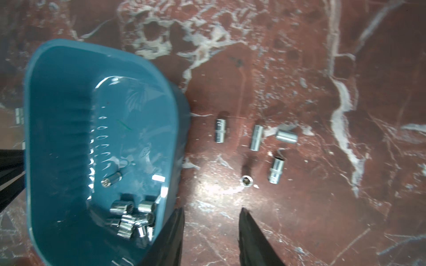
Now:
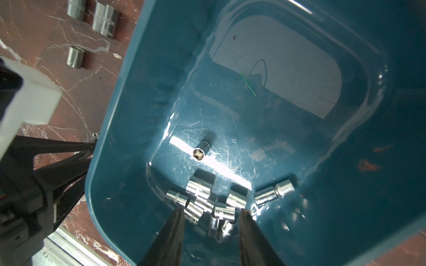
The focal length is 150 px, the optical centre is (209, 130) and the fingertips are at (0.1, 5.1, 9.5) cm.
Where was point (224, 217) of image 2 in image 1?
[141, 223]
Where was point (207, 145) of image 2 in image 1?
[119, 174]
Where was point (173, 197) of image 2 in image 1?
[110, 222]
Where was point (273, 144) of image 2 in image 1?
[154, 157]
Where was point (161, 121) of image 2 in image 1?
[85, 168]
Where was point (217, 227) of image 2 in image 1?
[143, 234]
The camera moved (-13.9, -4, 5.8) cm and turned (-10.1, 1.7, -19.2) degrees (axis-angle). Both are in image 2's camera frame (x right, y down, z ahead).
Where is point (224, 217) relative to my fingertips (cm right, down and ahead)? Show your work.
Match in image 1: (141, 223)
Lens distortion: small
Corrected for the turn = (141, 223) rotated by (10.1, -1.7, 19.2) degrees = (120, 166)
Disparity in x = 120 − 224 = -104 px
Pixels from centre = 120 − 209 = -89 px
Depth = (focal length × move right − pixels from centre × move ahead) / disparity = (150 × (-13.9) − (-89) × 5.8) / (-104) = (-2085 − (-516.2)) / (-104) = -1568.8 / (-104) = 15.1 cm
Right of the camera ≈ 1.5 cm
Down from the camera ≈ 8.2 cm
Offset = (right, down, depth) − fingertips = (1.5, 8.2, 15.1) − (0.1, 5.1, 9.5) = (1.4, 3.1, 5.6) cm
Would closing now pinch that exact spot? no
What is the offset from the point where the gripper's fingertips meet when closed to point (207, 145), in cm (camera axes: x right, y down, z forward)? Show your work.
Match in image 1: (119, 174)
Lens distortion: small
Corrected for the turn = (119, 174) rotated by (10.1, -1.7, 19.2) degrees = (109, 115)
Disparity in x = 109 − 207 = -98 px
Pixels from centre = 109 − 209 = -100 px
Depth = (focal length × move right − pixels from centre × move ahead) / disparity = (150 × (-13.9) − (-100) × 5.8) / (-98) = (-2085 − (-580)) / (-98) = -1505 / (-98) = 15.4 cm
Right of the camera = (x − centre x) × depth / focal length = (207 − 209) × 15.4 / 150 = -0.2 cm
Down from the camera = (y − centre y) × depth / focal length = (145 − 130) × 15.4 / 150 = 1.5 cm
Offset = (right, down, depth) − fingertips = (-0.2, 1.5, 15.4) − (0.1, 5.1, 9.5) = (-0.3, -3.6, 5.9) cm
Would closing now pinch that exact spot? no
